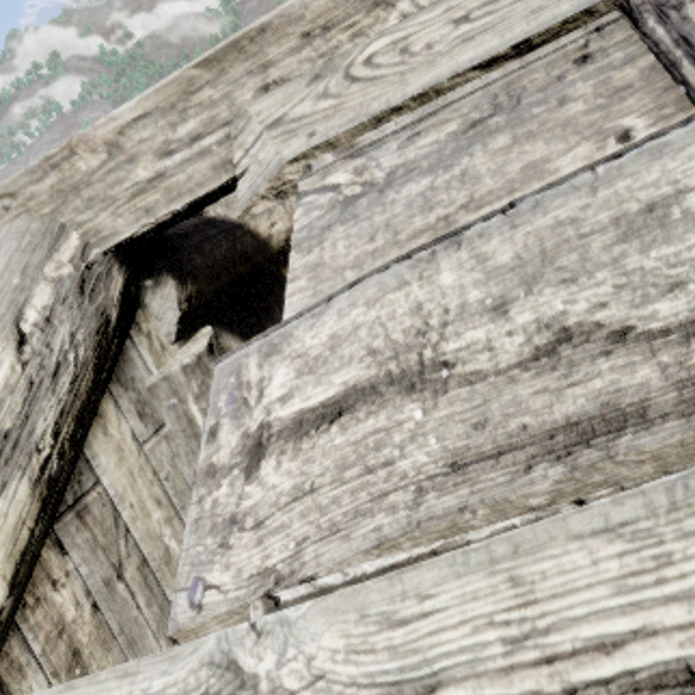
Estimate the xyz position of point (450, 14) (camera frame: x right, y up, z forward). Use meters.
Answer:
(0.30, 0.99, 1.92)

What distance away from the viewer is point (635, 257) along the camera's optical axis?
99cm

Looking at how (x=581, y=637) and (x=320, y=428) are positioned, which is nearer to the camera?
(x=581, y=637)

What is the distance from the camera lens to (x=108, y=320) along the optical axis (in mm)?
2709

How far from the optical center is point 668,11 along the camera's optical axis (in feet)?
4.23

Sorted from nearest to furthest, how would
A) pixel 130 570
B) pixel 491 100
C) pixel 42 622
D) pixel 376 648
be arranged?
pixel 376 648, pixel 491 100, pixel 42 622, pixel 130 570

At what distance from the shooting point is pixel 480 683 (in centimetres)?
82

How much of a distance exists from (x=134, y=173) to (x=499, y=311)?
1.88 m

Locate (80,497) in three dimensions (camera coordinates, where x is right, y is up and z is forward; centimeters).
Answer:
(-82, -45, 243)

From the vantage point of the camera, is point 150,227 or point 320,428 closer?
point 320,428

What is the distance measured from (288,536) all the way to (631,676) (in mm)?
564

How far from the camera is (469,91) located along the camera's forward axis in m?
1.65

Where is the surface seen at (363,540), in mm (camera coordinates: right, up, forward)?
(31, -267, 1036)

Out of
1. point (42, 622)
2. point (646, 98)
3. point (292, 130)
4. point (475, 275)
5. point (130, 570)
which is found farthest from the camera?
point (130, 570)

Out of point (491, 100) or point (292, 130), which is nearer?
point (491, 100)

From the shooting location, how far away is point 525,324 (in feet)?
3.47

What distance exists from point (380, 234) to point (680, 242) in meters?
0.69

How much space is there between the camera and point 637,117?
124 cm

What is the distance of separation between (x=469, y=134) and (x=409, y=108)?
11.0 inches

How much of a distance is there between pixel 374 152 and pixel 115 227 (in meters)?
1.34

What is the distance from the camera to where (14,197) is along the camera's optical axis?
2.78 metres

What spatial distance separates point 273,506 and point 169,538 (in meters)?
1.64

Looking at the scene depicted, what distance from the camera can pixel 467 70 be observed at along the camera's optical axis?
1656 millimetres
